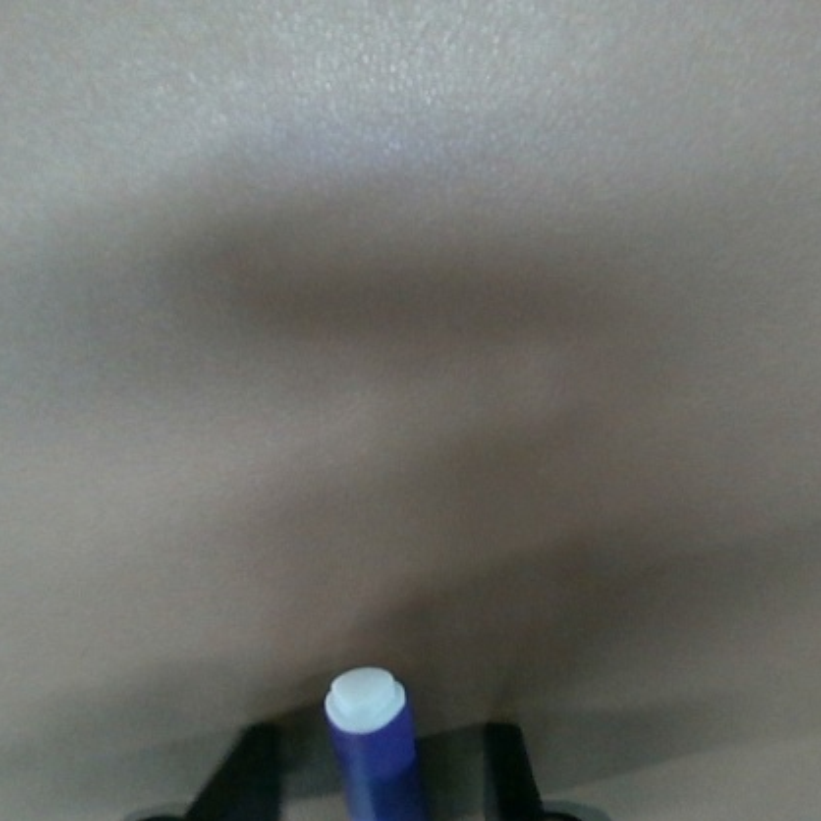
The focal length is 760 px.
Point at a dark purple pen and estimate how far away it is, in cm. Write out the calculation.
Pixel: (380, 806)
Endpoints: (350, 816), (423, 800)
Apparent size = sqrt((423 - 350)**2 + (816 - 800)**2) = 75 px
True size ~ 1.4 cm
Distance from the camera = focal length * true size / apparent size = 760 * 1.4 / 75 = 14.2 cm
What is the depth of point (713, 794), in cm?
15.8
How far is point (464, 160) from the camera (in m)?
0.113
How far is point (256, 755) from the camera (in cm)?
14.7
